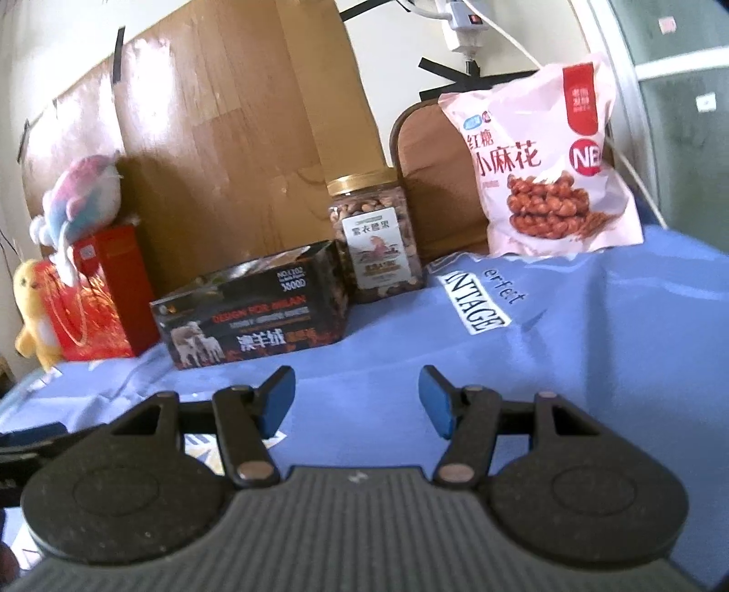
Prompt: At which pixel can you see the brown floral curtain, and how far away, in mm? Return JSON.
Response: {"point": null, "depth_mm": null}

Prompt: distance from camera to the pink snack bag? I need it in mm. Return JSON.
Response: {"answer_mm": 313}

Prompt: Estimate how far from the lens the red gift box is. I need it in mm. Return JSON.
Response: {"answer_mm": 399}

